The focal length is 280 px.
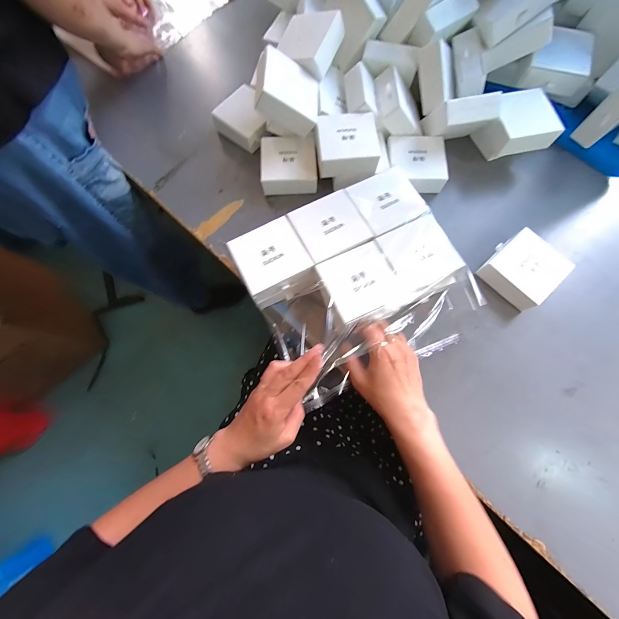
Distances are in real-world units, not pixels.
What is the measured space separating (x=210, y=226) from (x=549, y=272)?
21.20 inches

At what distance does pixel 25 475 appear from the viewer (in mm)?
1079

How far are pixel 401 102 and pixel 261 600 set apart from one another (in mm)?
608

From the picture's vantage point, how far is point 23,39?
0.370 m

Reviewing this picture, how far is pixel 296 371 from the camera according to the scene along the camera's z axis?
317mm

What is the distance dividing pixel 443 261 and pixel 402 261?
5.7 centimetres

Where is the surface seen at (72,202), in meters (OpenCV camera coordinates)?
(-0.379, -0.171, 0.452)

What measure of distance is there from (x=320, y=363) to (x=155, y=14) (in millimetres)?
894

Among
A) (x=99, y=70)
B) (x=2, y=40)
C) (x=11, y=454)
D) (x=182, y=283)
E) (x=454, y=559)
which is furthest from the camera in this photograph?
(x=11, y=454)

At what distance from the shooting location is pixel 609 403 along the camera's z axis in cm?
40.3

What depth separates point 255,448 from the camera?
12.38 inches

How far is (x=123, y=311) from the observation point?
1241 millimetres

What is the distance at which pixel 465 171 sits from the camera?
526 mm

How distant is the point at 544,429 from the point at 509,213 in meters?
0.357

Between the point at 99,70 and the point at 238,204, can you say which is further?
the point at 99,70

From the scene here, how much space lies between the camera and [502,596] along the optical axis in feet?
0.827

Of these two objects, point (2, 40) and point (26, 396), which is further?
point (26, 396)

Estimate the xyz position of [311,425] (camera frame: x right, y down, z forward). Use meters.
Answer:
(0.004, 0.195, 0.474)

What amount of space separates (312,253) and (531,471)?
419 mm

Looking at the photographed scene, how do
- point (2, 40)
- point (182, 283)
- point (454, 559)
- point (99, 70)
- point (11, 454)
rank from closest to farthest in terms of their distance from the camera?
1. point (454, 559)
2. point (2, 40)
3. point (99, 70)
4. point (182, 283)
5. point (11, 454)

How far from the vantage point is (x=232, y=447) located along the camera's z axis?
32.4 centimetres

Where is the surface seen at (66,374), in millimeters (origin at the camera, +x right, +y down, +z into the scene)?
(-934, 251, 1087)

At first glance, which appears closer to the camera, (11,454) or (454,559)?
(454,559)
